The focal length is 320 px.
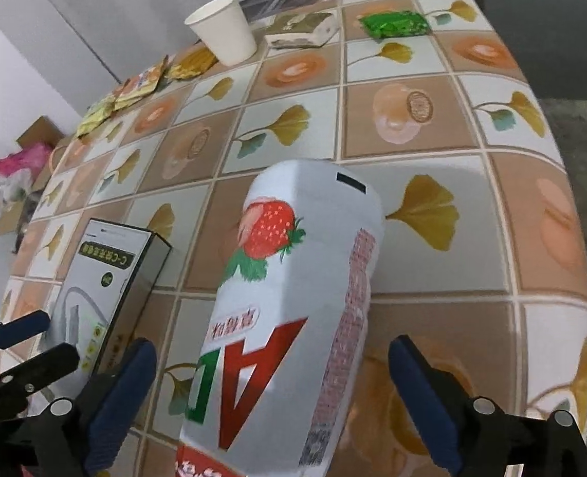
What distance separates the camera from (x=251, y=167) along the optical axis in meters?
0.216

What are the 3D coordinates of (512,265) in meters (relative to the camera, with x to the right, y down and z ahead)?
(0.103, 0.011, 0.122)

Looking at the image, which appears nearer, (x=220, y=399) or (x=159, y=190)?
(x=220, y=399)

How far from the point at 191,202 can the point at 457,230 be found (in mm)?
174

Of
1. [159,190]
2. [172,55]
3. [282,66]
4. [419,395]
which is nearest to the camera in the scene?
[419,395]

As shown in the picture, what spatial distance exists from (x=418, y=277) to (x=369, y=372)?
48 mm

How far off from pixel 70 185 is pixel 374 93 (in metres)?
0.382

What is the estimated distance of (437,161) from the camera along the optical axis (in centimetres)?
16.6

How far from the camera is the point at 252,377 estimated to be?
3.37 inches

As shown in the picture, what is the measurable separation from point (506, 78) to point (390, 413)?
25.0cm

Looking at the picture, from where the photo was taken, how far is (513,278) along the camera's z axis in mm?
119

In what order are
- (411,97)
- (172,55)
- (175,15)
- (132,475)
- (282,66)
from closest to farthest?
(132,475)
(411,97)
(282,66)
(172,55)
(175,15)

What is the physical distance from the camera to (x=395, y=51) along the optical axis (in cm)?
24.5

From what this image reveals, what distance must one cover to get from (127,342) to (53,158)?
3.207ft

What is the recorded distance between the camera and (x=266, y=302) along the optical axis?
3.70 inches

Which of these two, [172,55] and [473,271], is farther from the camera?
[172,55]

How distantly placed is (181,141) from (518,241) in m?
0.278

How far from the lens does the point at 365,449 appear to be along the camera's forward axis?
105mm

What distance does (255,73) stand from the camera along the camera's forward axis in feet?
0.991

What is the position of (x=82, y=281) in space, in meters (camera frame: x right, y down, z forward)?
(-0.146, 0.028, 0.182)

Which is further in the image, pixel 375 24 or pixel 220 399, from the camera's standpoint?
pixel 375 24

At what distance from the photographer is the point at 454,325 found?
4.71 inches

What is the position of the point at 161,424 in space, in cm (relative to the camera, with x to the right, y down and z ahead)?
(-7.0, 9.9, 13.6)
